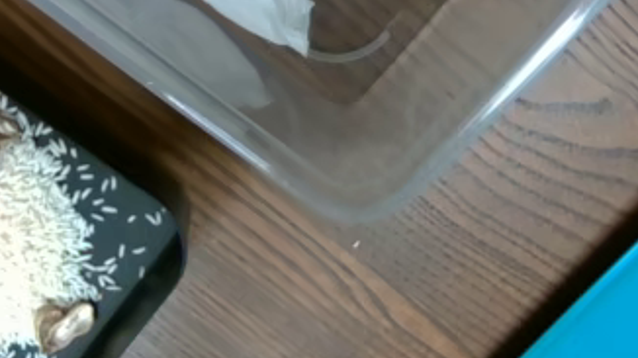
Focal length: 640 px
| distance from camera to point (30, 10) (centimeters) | 25.3 |
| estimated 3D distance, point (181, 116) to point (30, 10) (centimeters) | 7.0 |
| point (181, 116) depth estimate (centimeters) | 26.4 |
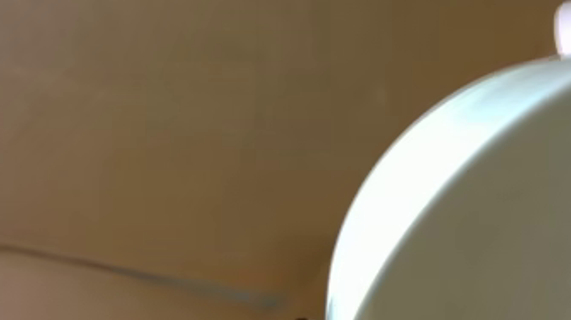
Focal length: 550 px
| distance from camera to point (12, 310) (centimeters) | 123.1 |
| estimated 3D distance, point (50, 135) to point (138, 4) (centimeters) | 32.9 |
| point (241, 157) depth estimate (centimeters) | 82.1 |
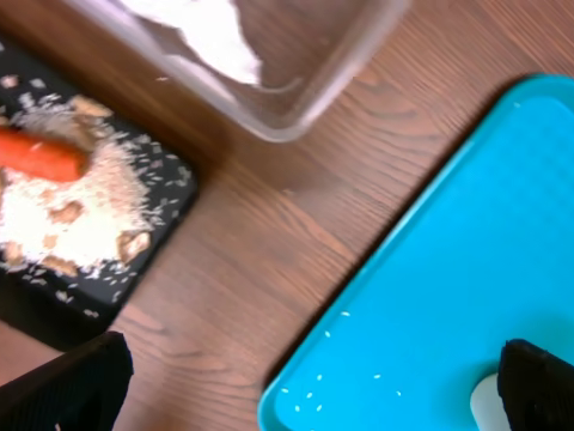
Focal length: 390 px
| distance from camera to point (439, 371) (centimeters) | 36.1 |
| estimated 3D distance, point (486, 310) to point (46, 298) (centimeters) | 38.8 |
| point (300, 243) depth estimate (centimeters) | 33.5 |
